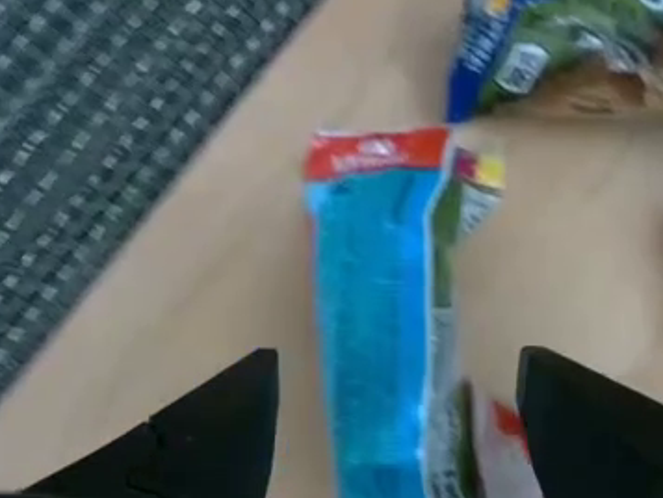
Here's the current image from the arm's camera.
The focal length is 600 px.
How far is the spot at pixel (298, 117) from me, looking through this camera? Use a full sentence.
The spot at pixel (298, 117) sits 13.9 centimeters from the camera.

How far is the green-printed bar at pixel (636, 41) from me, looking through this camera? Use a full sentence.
The green-printed bar at pixel (636, 41) sits 13.2 centimeters from the camera.

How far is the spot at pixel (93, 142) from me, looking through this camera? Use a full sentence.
The spot at pixel (93, 142) sits 12.9 centimeters from the camera.

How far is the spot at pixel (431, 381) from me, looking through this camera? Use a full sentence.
The spot at pixel (431, 381) sits 11.0 centimeters from the camera.

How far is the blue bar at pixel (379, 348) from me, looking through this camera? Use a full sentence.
The blue bar at pixel (379, 348) sits 11.1 centimeters from the camera.

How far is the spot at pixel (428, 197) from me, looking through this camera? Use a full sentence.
The spot at pixel (428, 197) sits 11.2 centimeters from the camera.

